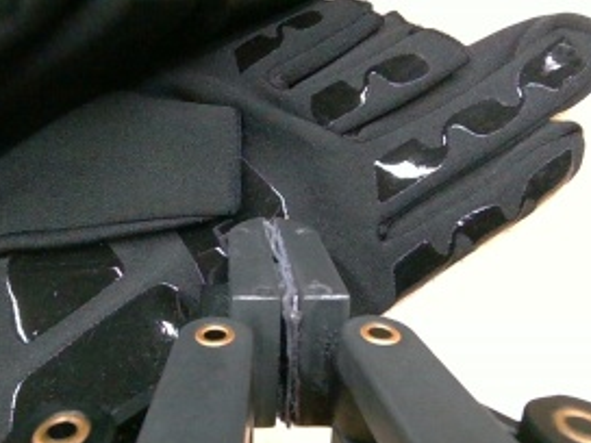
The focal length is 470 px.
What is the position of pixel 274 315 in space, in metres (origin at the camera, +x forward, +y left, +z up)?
(0.076, 0.004, -0.015)

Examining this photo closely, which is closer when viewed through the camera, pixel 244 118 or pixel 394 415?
pixel 394 415

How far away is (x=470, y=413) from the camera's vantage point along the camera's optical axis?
56mm

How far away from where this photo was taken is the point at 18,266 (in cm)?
12.4

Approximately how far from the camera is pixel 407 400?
0.188ft

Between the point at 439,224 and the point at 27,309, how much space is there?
0.114 metres

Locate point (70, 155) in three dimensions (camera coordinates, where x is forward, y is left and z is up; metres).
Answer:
(0.148, 0.074, 0.022)

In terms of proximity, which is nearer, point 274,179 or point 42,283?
point 42,283

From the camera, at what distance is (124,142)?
5.94 inches

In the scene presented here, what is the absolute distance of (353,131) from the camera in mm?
155

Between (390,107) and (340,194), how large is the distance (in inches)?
1.49

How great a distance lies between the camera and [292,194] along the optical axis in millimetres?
145

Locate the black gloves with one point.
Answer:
(422, 103)

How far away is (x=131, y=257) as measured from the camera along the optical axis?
0.413 ft

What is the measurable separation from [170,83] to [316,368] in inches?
4.89

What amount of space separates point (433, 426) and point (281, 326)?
0.029 metres

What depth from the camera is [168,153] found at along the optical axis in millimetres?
147

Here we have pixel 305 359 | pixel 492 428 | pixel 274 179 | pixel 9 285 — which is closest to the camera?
pixel 492 428
